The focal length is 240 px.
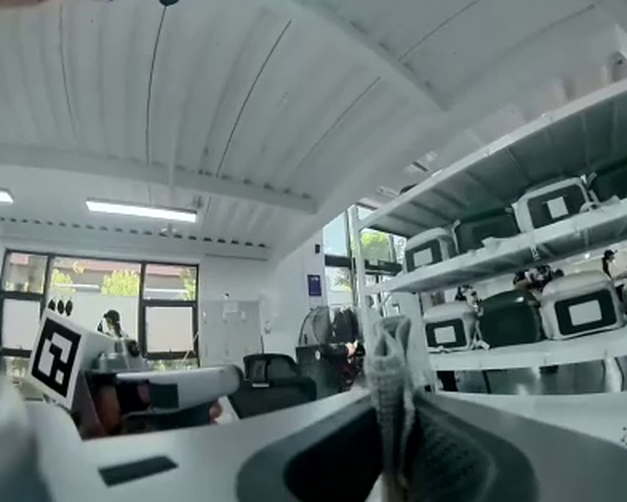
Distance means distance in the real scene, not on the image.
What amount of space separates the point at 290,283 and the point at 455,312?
388.3cm

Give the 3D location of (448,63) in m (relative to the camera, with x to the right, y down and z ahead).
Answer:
(0.876, -1.435, 1.353)

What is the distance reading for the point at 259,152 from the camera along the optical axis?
2429mm

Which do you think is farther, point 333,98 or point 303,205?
point 303,205

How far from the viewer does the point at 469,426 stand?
5.4cm

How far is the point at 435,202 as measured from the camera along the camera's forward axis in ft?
4.106

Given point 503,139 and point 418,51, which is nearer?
point 503,139

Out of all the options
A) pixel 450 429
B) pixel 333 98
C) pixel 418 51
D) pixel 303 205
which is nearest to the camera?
pixel 450 429

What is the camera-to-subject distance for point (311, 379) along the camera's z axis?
3.969ft

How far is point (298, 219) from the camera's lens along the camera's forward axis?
368.2 cm

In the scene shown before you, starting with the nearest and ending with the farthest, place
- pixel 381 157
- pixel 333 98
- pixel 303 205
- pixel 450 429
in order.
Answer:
pixel 450 429 < pixel 333 98 < pixel 381 157 < pixel 303 205

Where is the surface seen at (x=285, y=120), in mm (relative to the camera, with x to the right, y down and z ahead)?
(-286, -1122, 2051)

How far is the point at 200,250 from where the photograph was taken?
4.285 meters

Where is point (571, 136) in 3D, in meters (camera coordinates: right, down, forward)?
(1.029, -0.537, 0.588)

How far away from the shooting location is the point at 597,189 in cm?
47.9

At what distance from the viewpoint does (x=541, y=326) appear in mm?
680

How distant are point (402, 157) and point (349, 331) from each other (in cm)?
360.2

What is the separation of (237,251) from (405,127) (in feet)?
11.705

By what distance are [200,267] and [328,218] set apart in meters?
2.416

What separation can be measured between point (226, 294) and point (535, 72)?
4662 mm

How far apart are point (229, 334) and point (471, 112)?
13.367ft

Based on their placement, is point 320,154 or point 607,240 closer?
point 607,240

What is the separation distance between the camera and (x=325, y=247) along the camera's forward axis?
18.110 feet
